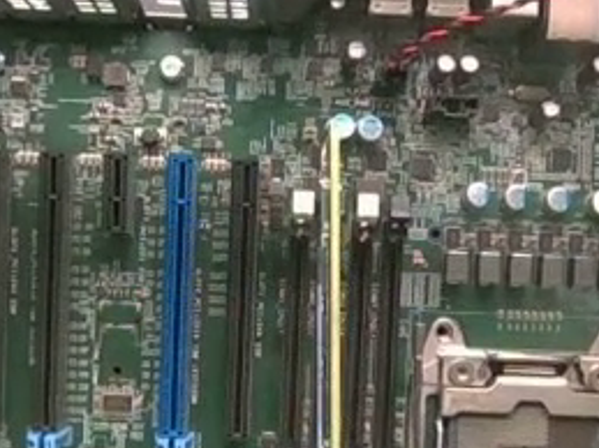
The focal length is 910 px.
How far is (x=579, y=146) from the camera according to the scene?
12.08 inches

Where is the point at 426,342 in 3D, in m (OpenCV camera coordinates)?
(0.042, 0.039, 0.299)

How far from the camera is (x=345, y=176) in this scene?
0.30 meters

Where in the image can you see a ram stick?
[338, 349]

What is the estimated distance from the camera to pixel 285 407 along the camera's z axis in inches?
11.58

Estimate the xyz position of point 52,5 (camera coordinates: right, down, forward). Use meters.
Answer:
(-0.076, -0.066, 0.284)

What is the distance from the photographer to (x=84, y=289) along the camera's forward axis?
0.30m

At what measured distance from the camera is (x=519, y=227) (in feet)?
0.99

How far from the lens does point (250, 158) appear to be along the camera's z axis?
0.989 feet

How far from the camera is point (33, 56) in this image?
30.1cm

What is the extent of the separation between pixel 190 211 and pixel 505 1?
0.12 m

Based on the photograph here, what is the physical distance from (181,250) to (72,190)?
0.136ft

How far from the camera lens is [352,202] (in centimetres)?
29.8

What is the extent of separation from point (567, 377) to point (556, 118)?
0.09m

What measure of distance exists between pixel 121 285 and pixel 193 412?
48 millimetres
